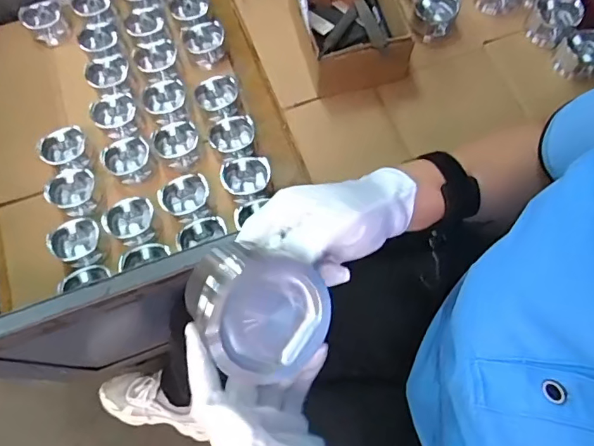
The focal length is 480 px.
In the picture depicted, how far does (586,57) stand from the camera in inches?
29.40

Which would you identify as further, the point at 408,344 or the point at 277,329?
the point at 408,344

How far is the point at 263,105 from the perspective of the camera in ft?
2.776

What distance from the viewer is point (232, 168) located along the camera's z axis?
2.495ft

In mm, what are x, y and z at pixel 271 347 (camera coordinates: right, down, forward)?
(-15, 73, 277)

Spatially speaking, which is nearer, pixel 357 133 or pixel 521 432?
pixel 521 432

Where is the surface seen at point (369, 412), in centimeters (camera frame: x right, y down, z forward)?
(7.7, 20.1, 50.1)

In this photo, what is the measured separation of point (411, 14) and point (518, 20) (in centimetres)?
19.5

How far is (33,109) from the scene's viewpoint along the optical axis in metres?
0.846

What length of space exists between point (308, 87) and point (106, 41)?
1.277 feet

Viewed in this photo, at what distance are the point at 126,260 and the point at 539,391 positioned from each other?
0.600 metres

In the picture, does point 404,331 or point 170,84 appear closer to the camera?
point 404,331

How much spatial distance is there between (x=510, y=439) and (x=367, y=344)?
299mm

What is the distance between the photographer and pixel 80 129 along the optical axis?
800mm

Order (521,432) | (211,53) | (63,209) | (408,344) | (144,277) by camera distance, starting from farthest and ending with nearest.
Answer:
(211,53), (63,209), (408,344), (144,277), (521,432)

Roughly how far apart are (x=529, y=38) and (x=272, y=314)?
0.764 metres

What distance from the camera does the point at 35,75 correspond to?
878 mm

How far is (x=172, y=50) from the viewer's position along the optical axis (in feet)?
2.748

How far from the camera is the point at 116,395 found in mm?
947

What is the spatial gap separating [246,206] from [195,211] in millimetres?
78

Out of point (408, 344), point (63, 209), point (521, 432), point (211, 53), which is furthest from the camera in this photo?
point (211, 53)

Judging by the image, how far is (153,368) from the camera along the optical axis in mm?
1008

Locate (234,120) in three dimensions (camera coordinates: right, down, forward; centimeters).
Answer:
(-10.2, -16.7, 78.1)
